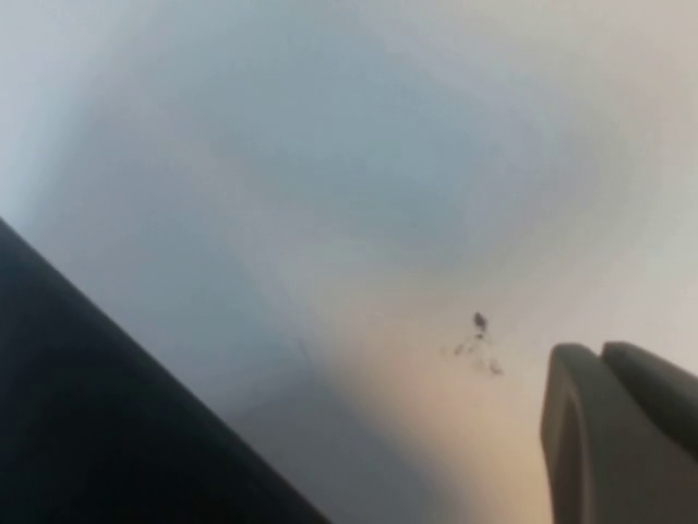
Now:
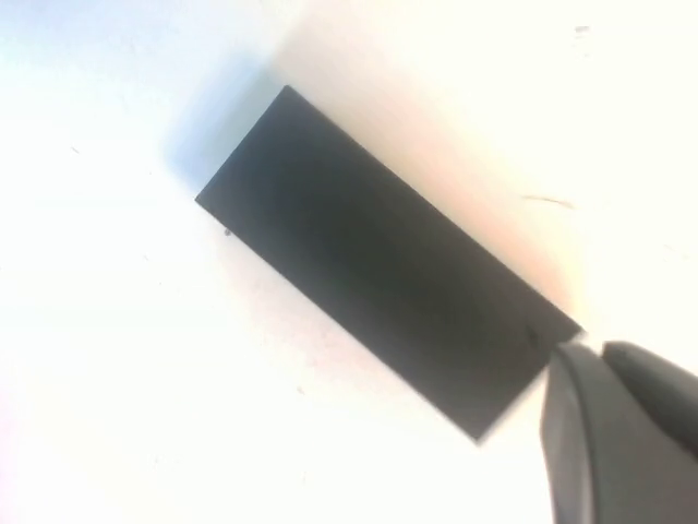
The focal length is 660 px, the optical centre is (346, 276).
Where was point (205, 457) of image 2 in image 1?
out of view
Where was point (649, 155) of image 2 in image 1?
out of view
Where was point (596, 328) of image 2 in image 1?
out of view
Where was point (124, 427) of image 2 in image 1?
out of view
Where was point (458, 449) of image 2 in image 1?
out of view
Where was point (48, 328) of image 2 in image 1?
out of view
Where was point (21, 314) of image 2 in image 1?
out of view
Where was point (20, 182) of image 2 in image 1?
out of view
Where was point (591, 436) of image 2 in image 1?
on the gripper
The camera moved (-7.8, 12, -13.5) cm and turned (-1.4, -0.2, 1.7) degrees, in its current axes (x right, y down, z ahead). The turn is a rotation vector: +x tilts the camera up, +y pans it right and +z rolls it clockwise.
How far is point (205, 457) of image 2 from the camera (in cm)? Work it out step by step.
Match in image 1: out of view, so can't triangulate
Depth: about 35.3 cm
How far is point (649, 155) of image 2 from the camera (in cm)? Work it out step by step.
Match in image 1: out of view, so can't triangulate
Depth: about 30.9 cm
